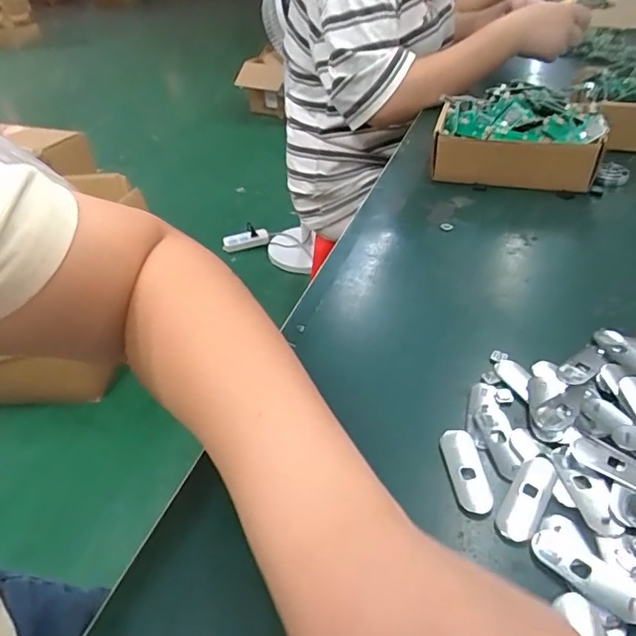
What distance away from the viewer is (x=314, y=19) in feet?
2.422

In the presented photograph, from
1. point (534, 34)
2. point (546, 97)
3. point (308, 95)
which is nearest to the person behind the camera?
point (546, 97)

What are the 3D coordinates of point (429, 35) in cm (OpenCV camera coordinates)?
(17.9, -45.6, 79.6)

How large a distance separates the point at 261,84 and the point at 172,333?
2516mm

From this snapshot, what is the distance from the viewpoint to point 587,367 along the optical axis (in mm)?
317

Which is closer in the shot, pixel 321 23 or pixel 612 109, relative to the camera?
pixel 612 109

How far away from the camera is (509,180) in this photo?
20.49 inches

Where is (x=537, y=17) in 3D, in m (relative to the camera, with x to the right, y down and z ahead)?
(0.307, -0.421, 0.692)

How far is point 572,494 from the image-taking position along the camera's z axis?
0.253 m

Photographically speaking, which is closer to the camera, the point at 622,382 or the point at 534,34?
the point at 622,382

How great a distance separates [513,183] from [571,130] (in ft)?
0.230

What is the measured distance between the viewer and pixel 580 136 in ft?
1.602

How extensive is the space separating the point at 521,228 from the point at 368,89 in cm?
35.1

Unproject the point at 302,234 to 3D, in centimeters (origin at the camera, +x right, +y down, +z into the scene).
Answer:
(-5.3, -28.0, 166.1)

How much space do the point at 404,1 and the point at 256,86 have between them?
6.390ft

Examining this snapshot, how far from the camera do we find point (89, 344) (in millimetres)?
262

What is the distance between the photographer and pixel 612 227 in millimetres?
459

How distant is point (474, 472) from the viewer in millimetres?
265

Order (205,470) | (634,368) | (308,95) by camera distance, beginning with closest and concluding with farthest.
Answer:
(205,470)
(634,368)
(308,95)

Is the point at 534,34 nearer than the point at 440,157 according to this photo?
No

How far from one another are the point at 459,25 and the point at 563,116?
1.663 ft

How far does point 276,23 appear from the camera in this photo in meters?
1.177

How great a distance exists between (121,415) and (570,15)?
3.740 ft
